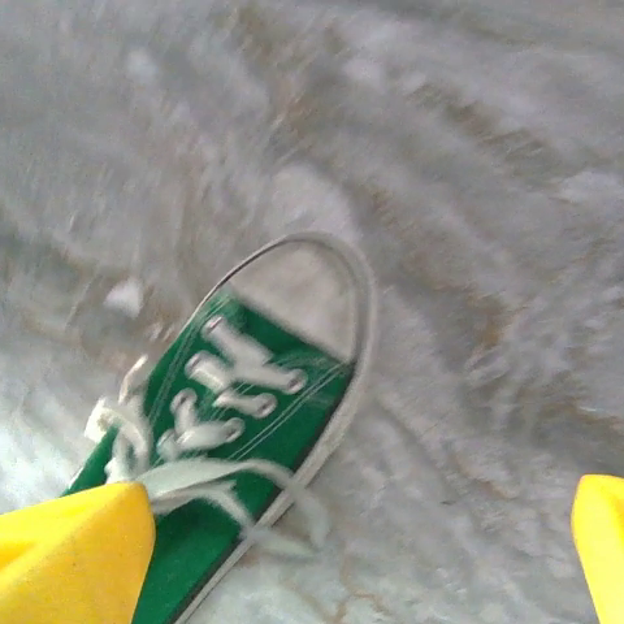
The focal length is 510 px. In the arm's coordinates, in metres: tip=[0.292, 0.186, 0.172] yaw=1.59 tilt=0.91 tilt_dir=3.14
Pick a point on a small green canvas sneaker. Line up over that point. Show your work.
Small green canvas sneaker: at (224, 425)
Where the gripper would land: (356, 542)
Gap right in the picture ≈ -0.055 m
Gap up in the picture ≈ 0.043 m
Picture right, in the arm's axes = (cos(yaw), sin(yaw)) = (cos(1.59), sin(1.59)) = (-0.019, 1.000)
Picture up, in the arm's axes = (-sin(yaw), cos(yaw)) = (-1.000, -0.019)
Move = gap right · picture right + gap up · picture up = -0.055 · (-0.019, 1.000) + 0.043 · (-1.000, -0.019) = (-0.042, -0.056) m
New position = tip + move = (0.292, 0.186) + (-0.042, -0.056) = (0.250, 0.130) m
Distance to move = √((-0.042)² + (-0.056)²) = 0.070 m
Already lined up (within 0.02 m)? 0.070 ≥ 0.02, so no
